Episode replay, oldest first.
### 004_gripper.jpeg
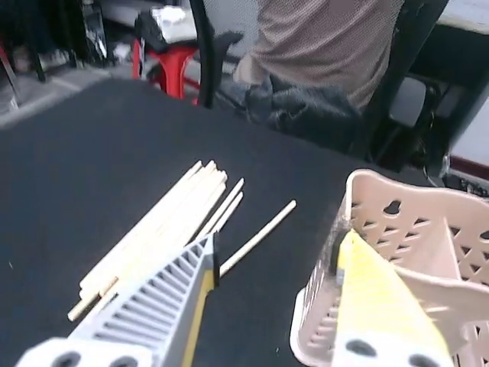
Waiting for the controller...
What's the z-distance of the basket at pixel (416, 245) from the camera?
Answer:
~25.3 cm
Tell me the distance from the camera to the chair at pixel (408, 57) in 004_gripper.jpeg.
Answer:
~69.4 cm
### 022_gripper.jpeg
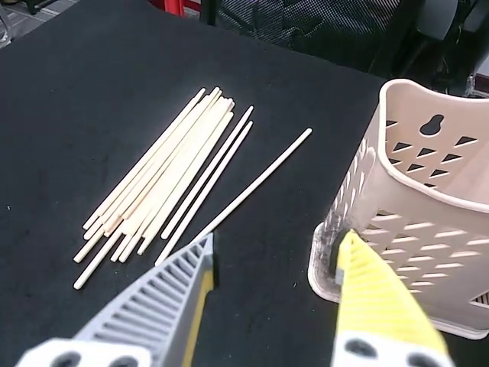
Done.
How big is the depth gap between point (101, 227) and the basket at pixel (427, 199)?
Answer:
~14.5 cm
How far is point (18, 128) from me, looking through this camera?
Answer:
~36.2 cm
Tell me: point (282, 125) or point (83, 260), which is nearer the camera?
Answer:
Point (83, 260)
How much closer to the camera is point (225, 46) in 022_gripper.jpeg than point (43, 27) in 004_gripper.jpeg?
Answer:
120.5 cm
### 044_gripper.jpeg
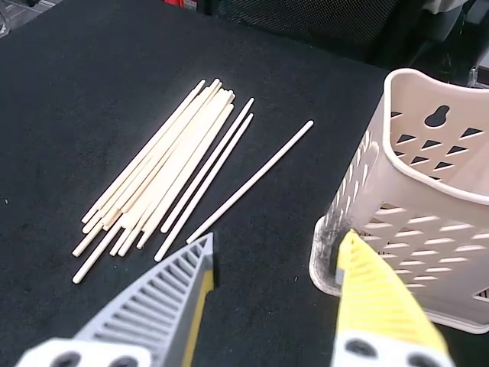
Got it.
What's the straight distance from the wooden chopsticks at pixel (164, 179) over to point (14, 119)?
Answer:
~17.7 cm
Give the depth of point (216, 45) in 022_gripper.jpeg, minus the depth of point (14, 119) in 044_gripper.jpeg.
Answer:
11.0 cm
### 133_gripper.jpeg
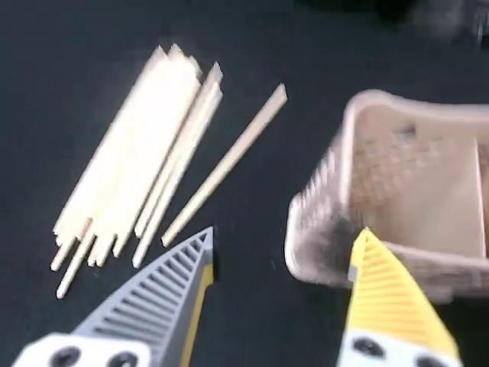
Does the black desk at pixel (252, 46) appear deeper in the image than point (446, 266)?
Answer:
Yep
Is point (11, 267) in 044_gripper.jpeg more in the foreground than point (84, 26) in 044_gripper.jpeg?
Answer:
Yep
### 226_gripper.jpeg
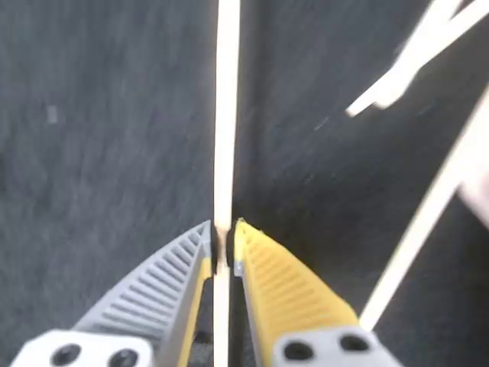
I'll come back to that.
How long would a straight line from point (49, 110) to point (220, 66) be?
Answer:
~6.4 cm
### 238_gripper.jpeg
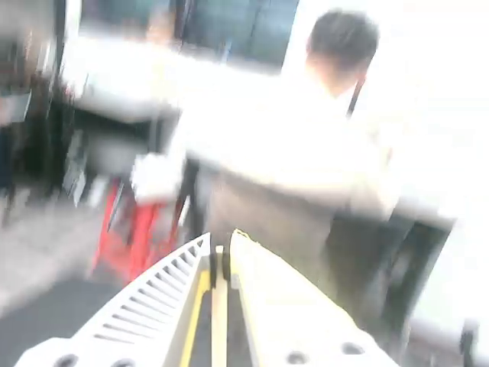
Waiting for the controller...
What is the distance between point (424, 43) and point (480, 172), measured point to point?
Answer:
~63.4 cm
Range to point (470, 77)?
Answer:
~153.5 cm
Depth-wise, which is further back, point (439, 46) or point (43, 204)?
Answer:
Point (43, 204)
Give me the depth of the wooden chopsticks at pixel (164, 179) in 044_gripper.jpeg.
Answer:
~32.3 cm
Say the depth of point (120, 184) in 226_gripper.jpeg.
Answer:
~13.6 cm
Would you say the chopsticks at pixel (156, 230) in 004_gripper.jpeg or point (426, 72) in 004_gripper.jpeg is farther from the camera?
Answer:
Point (426, 72) in 004_gripper.jpeg
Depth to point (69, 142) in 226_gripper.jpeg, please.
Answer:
~13.0 cm
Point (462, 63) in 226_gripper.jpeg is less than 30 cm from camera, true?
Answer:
Yep
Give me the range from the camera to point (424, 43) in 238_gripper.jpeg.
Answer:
~161.3 cm
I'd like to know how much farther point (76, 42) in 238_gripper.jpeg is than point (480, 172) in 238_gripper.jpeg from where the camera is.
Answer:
~52.7 cm
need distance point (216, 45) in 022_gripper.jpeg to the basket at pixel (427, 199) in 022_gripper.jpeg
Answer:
~38.4 cm
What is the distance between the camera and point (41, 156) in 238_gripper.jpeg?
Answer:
~204.6 cm
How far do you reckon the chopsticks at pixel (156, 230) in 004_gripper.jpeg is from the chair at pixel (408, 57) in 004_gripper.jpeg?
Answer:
~61.3 cm
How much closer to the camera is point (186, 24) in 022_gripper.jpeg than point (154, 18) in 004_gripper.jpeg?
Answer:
81.7 cm
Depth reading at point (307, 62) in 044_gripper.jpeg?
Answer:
~44.3 cm
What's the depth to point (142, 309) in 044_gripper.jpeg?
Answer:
~9.1 cm
